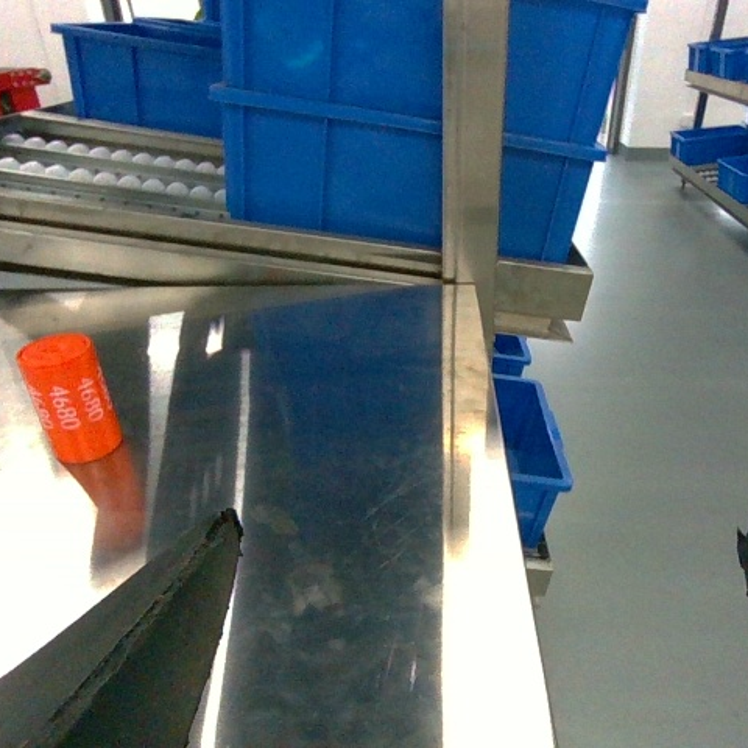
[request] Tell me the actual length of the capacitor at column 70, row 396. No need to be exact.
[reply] 9 centimeters
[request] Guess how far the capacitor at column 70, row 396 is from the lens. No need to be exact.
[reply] 42 centimeters
